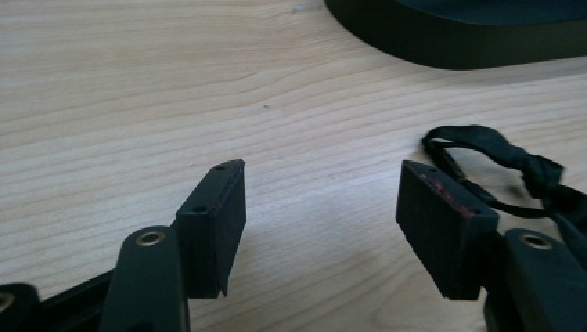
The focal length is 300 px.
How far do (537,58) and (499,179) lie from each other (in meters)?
0.104

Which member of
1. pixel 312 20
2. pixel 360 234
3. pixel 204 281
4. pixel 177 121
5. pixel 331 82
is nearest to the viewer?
pixel 204 281

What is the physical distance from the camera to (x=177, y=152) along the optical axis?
0.435 feet

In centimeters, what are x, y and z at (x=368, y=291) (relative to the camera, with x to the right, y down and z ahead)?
(2.8, 4.6, 10.9)

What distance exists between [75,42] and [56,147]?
0.071 m

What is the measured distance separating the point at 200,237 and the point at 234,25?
0.154 m

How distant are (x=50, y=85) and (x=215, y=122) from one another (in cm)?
8.4

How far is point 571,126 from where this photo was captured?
0.163m

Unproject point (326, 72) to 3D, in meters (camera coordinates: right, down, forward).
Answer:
(0.019, -0.052, 0.168)

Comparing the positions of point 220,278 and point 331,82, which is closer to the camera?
point 220,278

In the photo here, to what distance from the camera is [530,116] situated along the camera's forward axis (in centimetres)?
16.4

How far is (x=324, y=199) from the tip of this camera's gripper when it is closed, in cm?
1.7

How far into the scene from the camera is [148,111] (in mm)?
143

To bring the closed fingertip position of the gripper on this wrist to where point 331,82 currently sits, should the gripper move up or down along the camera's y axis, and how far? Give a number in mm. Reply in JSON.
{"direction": "up", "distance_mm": 52}

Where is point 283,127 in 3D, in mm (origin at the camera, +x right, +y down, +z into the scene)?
(-4, -18, 145)

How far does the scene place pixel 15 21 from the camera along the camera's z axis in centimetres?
16.6

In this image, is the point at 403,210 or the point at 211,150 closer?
the point at 403,210

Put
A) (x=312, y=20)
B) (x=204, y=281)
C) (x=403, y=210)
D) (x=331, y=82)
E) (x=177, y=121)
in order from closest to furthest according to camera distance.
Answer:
(x=204, y=281)
(x=403, y=210)
(x=177, y=121)
(x=331, y=82)
(x=312, y=20)

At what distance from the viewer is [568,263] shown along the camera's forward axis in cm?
5.6

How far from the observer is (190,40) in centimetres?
17.2

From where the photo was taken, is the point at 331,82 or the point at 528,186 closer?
the point at 528,186

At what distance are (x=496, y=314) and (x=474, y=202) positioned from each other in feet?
0.079

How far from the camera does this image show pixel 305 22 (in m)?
0.190

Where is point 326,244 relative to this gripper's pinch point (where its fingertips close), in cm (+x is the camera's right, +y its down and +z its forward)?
(0.2, 2.4, 0.5)

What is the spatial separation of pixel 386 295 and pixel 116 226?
0.104 metres

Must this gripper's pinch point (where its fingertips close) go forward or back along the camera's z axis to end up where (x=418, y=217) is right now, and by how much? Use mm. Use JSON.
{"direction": "back", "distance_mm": 27}

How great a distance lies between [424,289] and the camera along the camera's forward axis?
111 mm
